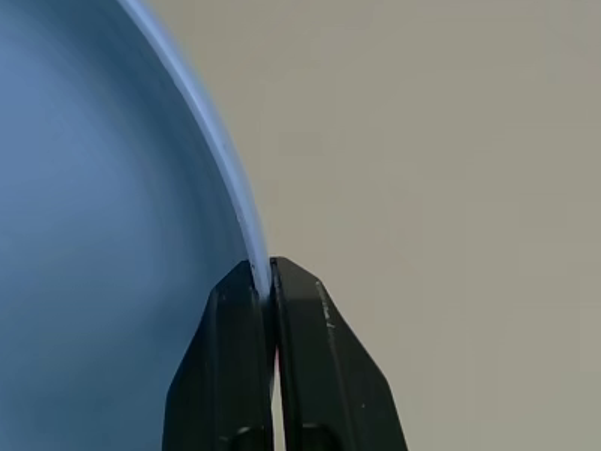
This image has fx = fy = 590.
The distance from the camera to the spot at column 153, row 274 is 14.4cm.
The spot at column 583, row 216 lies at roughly 25.4cm from the camera.
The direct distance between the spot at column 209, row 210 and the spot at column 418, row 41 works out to 21.1cm.
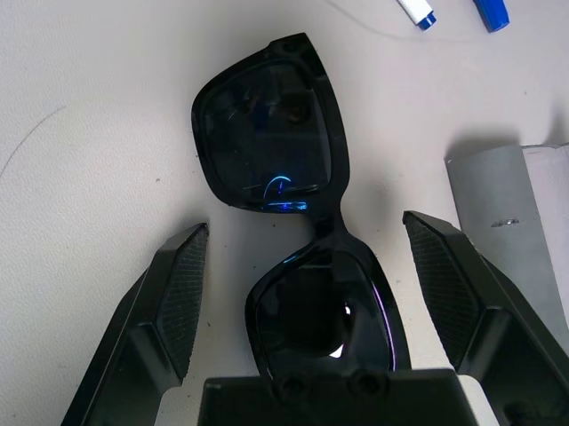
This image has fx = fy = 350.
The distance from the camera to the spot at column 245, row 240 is 13.9cm.
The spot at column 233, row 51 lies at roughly 14.8cm from the camera.
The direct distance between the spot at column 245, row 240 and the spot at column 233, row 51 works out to 8.0cm.
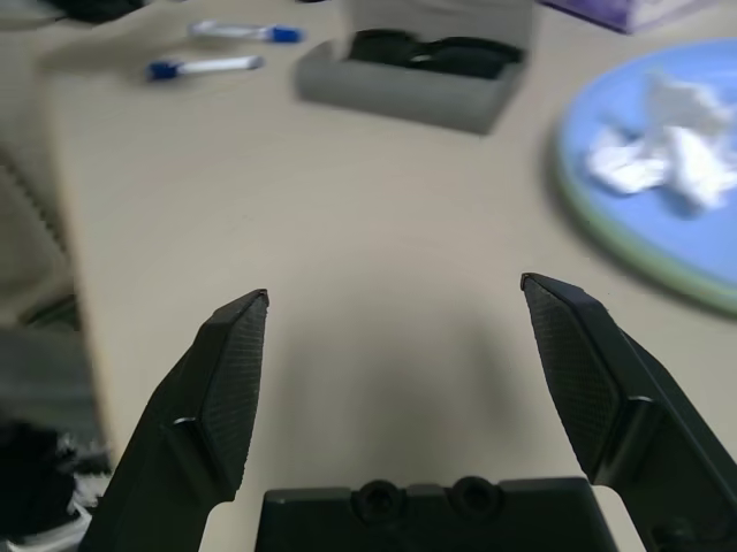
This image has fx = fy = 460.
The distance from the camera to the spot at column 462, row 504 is 6.1cm.
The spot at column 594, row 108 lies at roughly 25.0cm from the camera.
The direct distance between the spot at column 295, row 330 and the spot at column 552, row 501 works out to 15.6cm.
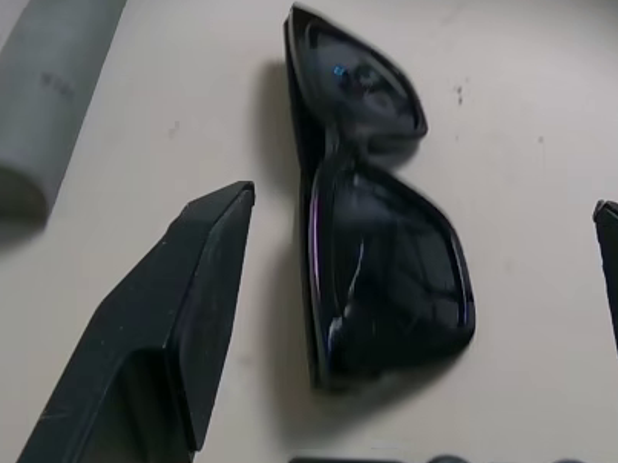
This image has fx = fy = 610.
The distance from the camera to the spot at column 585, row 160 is 22.9cm.
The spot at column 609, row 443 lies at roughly 16.5cm from the camera.
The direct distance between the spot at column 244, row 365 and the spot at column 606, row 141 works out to 17.1cm.
